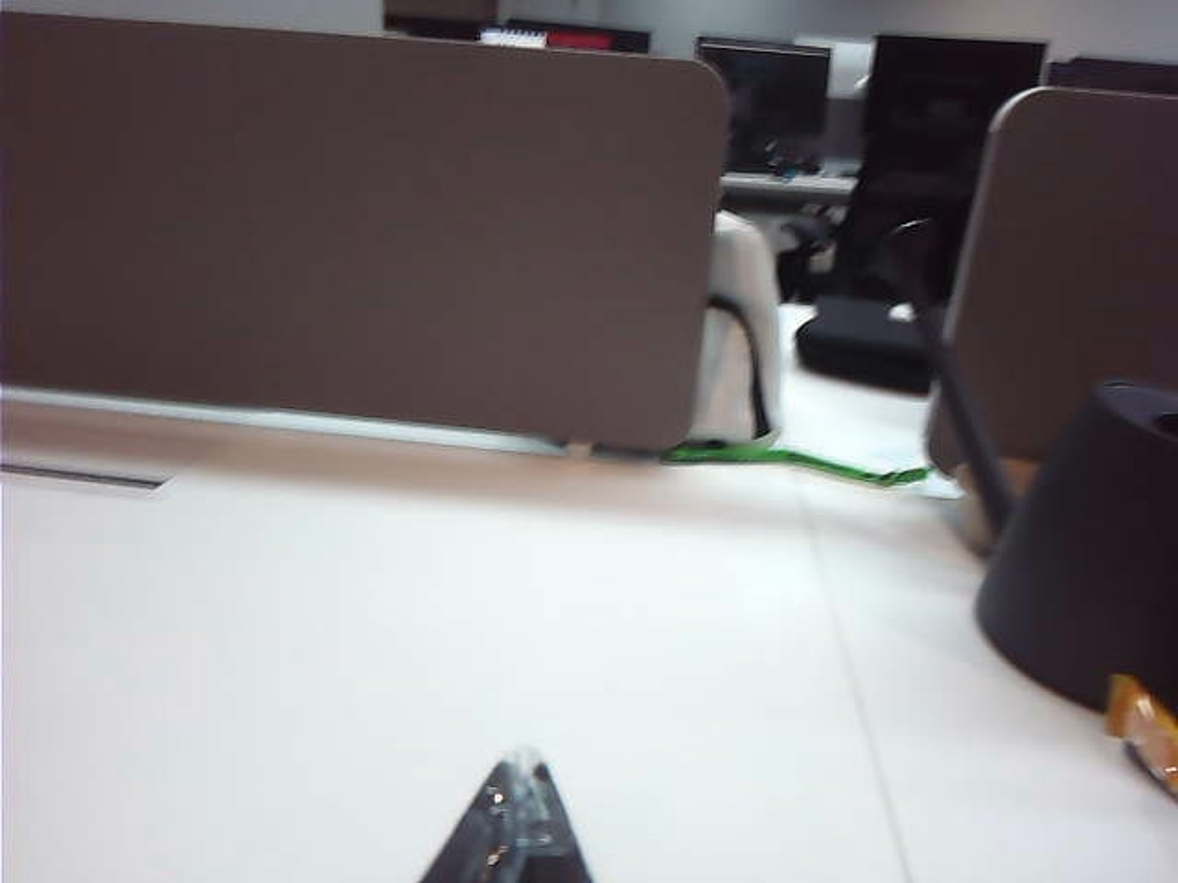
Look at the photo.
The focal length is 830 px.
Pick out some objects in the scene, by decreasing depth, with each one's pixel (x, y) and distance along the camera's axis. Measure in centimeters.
black computer monitor: [777, 92]; 386.4 cm
black computer monitor: [917, 85]; 314.2 cm
black office chair: [932, 103]; 310.5 cm
green cable: [680, 455]; 78.4 cm
brown desk divider panel: [372, 227]; 68.6 cm
brown desk divider panel: [1068, 267]; 65.8 cm
black cone-shaped object: [1079, 589]; 49.9 cm

